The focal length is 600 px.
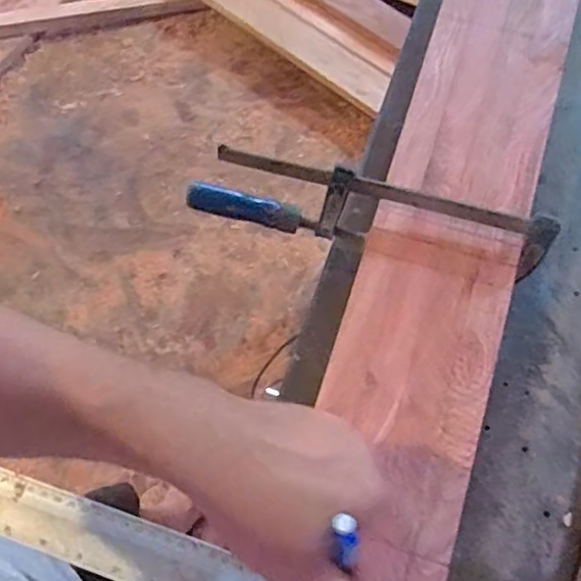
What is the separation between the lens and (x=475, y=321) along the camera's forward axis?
1.424 feet

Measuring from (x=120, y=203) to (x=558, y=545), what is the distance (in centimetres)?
126.2

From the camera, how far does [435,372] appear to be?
42.5 cm

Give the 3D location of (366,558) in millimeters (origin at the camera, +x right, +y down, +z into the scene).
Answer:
(49, 172, 384)

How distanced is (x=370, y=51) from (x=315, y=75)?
153 millimetres

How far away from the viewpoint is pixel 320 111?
155.4 cm

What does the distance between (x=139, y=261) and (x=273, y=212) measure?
3.323 feet

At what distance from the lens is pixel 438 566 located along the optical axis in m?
0.384

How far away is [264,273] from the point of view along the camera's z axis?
1.418 meters

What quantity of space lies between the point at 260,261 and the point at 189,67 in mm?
619

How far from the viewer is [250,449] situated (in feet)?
0.913

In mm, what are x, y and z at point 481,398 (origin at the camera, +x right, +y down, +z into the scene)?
(133, 75, 416)

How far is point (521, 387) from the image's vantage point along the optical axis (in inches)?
20.08

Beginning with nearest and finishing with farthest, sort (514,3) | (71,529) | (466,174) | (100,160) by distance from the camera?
1. (71,529)
2. (466,174)
3. (514,3)
4. (100,160)

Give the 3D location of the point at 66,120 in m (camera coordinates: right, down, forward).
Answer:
(-0.589, -0.446, 1.577)

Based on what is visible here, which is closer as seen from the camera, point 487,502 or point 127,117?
point 487,502

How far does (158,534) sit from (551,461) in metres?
0.319

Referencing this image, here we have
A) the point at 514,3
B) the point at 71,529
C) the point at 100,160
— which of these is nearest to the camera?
the point at 71,529

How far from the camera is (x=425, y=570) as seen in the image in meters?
0.383

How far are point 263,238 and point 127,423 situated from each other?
1.167 metres

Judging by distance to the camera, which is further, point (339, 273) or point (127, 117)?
point (127, 117)

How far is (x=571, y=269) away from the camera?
54.3cm

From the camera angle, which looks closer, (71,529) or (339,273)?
(71,529)
